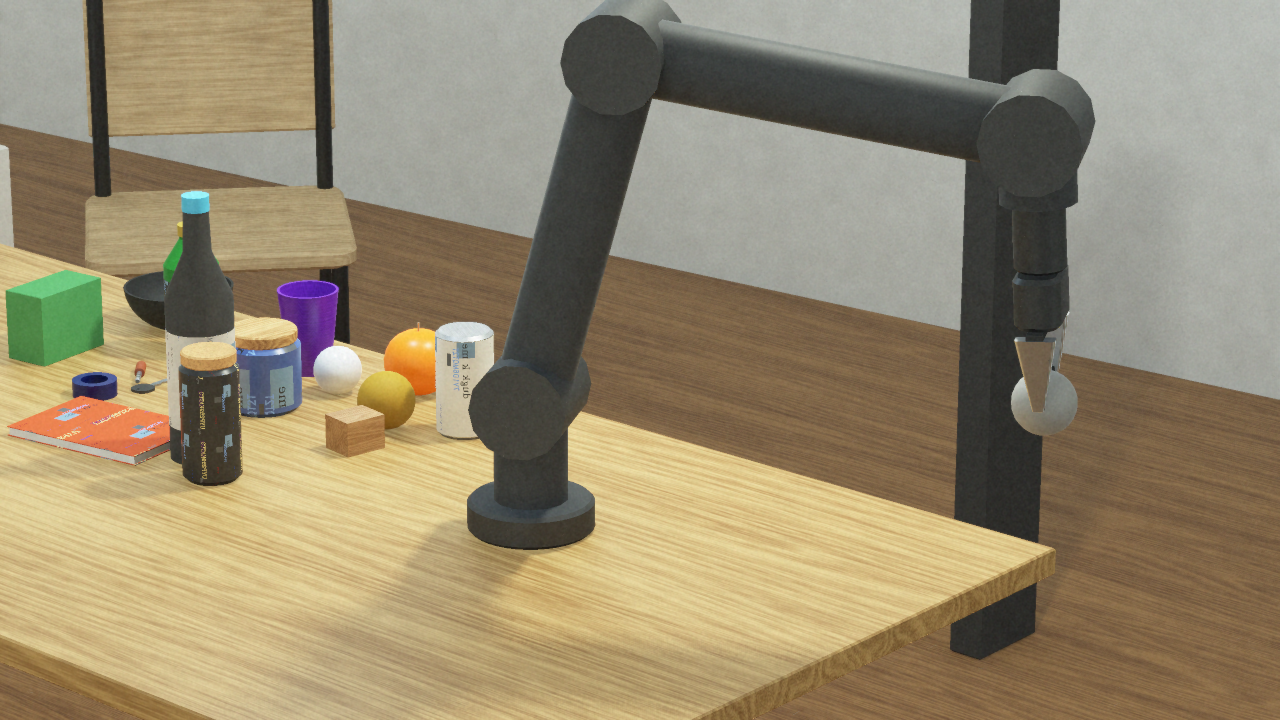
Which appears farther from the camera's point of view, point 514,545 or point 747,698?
point 514,545

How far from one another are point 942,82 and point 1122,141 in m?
3.156

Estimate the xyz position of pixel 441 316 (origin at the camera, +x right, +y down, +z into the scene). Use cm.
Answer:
(-38.9, -8.5, 700.5)

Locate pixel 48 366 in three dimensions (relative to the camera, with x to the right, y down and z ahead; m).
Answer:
(-0.710, 0.008, 4.285)

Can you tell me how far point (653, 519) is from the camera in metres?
3.798

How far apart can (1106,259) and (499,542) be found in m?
3.164

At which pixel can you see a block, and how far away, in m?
(355,431), 3.978 m

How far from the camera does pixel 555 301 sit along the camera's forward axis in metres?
3.647

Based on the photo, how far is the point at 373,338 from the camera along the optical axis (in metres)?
6.870

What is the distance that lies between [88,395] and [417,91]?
3518 millimetres

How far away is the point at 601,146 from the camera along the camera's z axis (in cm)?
358.5

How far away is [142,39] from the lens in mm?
6052

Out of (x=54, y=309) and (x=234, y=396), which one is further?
(x=54, y=309)

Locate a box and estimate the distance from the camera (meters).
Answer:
[54, 317], 4.282 meters

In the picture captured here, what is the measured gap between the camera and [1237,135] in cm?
645.3

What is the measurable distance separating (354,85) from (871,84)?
14.154ft

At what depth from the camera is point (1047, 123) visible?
345.0 centimetres

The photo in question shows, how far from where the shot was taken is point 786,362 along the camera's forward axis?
265.20 inches

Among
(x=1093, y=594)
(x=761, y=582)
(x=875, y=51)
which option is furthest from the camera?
(x=875, y=51)
